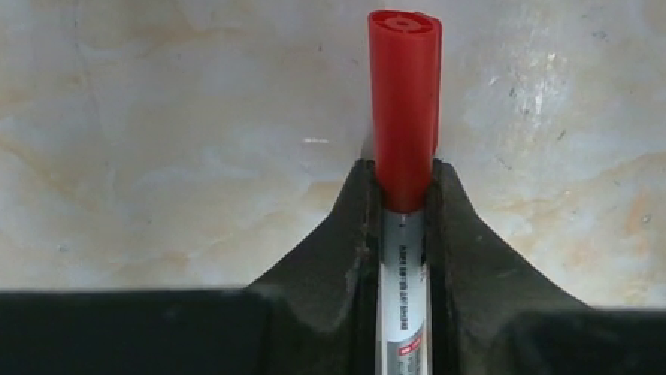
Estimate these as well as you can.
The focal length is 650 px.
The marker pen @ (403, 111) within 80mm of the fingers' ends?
yes

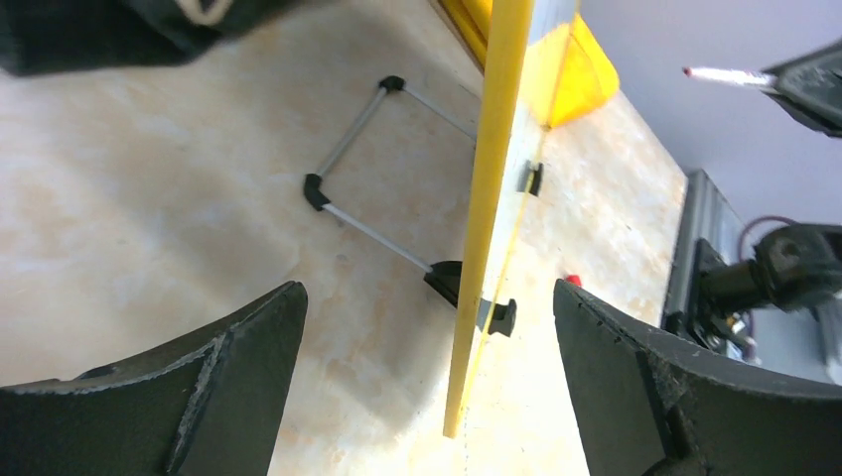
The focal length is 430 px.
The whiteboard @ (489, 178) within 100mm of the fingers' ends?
yes

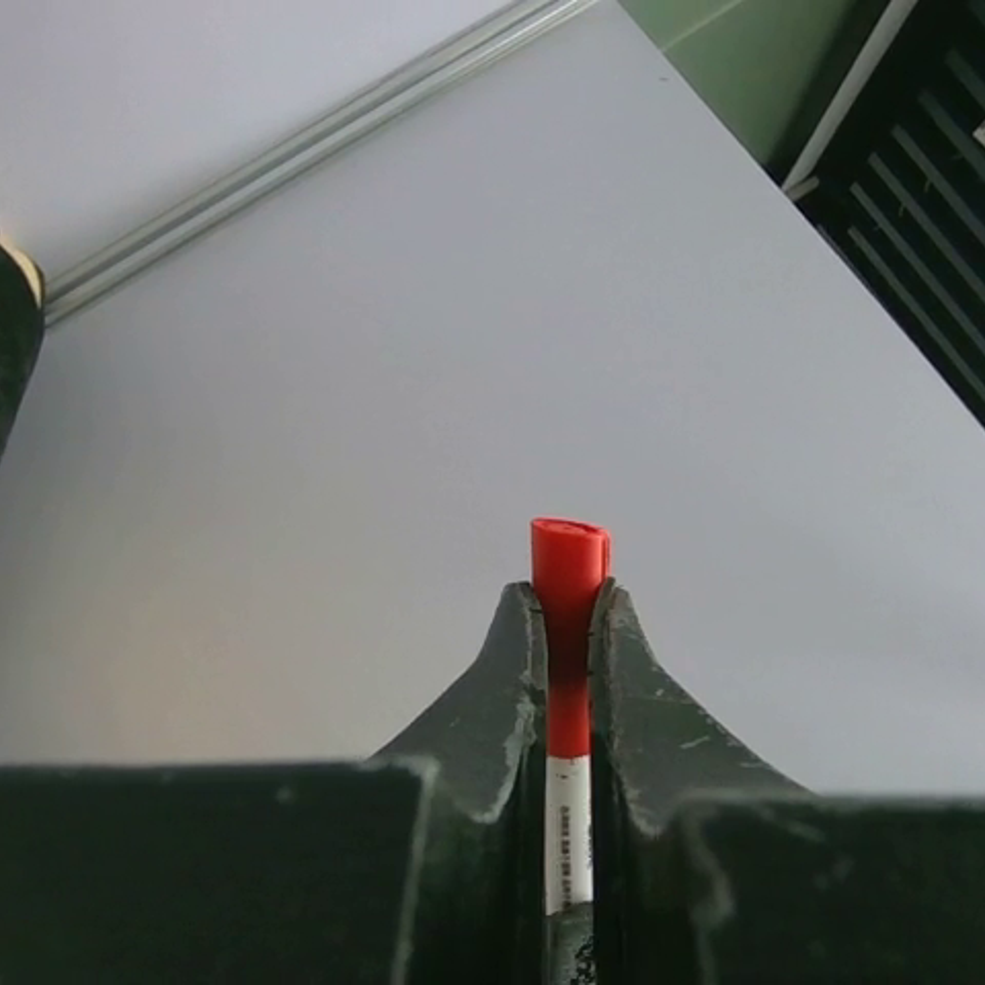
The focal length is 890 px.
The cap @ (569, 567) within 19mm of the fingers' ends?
yes

